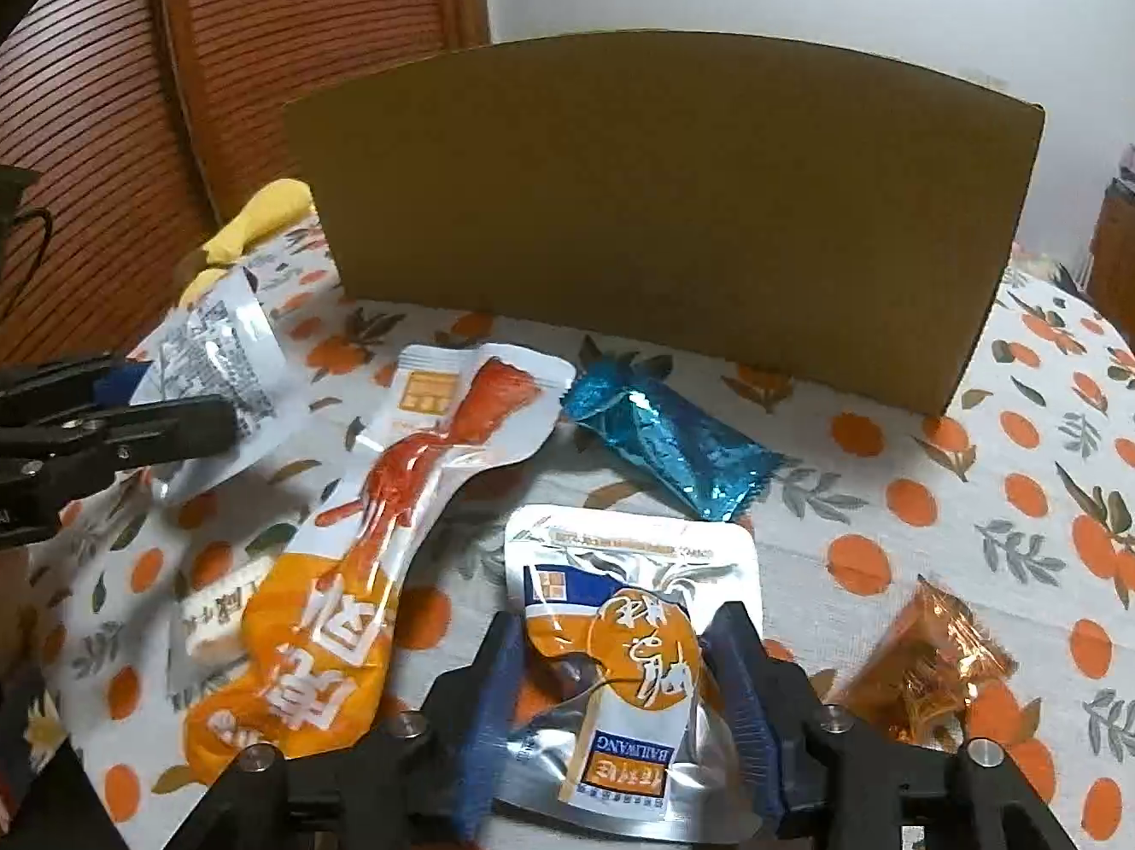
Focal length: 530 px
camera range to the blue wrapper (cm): 15.5
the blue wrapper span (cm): 6.4
